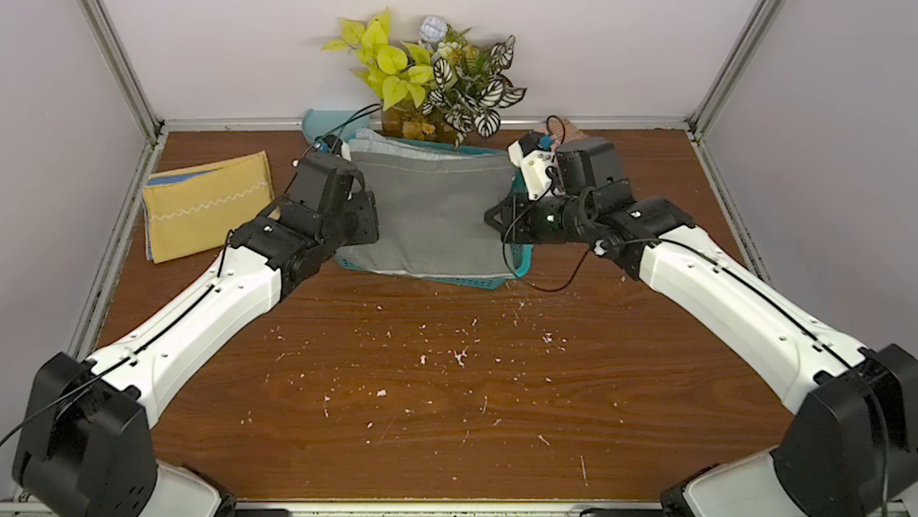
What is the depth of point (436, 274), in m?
0.817
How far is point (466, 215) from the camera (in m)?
0.831
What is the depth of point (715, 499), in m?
0.609
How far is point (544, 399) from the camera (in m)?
0.869
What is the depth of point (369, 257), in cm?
82.1
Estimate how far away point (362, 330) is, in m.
0.938
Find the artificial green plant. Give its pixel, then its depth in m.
(444, 85), 0.942 m
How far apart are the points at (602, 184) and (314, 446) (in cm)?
54.6
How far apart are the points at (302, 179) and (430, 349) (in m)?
0.423
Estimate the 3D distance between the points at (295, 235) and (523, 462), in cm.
48.9
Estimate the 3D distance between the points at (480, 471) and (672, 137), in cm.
80.5
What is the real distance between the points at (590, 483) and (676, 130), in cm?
77.6
